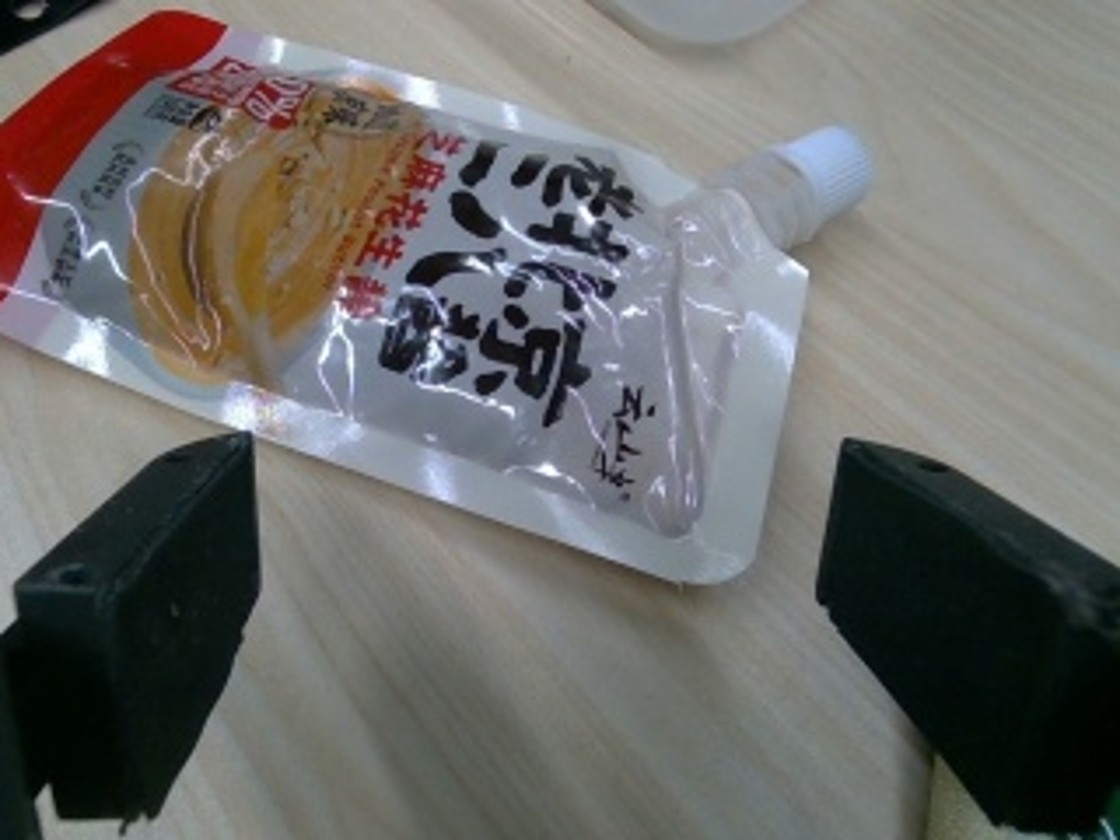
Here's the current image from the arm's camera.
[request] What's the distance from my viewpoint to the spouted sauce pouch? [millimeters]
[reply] In camera coordinates, the spouted sauce pouch has a depth of 138 mm.
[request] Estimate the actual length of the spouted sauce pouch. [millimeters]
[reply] The overall length of the spouted sauce pouch works out to 162 mm.
